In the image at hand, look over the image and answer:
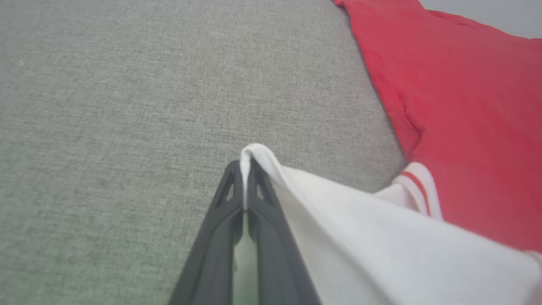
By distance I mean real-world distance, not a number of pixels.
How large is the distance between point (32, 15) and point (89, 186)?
0.592 feet

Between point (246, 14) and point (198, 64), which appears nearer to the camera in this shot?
point (198, 64)

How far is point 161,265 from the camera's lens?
0.303ft

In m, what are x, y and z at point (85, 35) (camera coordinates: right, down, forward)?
(-0.131, -0.084, 0.165)

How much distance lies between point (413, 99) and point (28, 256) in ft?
0.716

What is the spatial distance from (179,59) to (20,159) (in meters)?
0.103

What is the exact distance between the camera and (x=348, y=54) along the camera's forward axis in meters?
0.200

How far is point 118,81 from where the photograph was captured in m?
0.142

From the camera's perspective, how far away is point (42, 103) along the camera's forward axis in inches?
4.87

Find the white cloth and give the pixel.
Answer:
[389, 239]

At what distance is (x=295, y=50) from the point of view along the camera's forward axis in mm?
191

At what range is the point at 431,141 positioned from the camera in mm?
152

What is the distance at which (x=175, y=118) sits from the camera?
0.131 metres

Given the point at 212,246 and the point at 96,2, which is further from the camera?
the point at 96,2

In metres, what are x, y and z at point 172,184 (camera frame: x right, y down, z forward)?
(-0.044, 0.014, 0.111)

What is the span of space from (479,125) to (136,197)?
214mm

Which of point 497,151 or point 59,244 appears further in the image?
point 497,151

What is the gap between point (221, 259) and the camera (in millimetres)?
62
